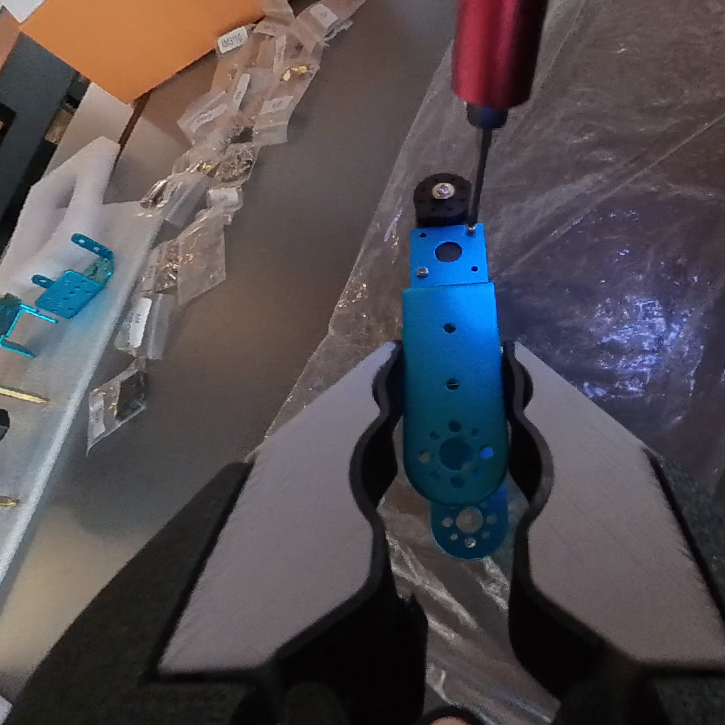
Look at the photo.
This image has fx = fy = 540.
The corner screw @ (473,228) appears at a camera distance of 16.2cm.
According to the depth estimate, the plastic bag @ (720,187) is 16.1cm from the camera.
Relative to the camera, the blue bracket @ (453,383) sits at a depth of 13.2cm.
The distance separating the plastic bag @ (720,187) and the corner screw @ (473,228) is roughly 8.3cm.
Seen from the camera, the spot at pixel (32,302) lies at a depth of 51.5cm.
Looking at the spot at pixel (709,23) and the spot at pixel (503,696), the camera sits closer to the spot at pixel (503,696).
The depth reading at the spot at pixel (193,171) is 41.6cm.
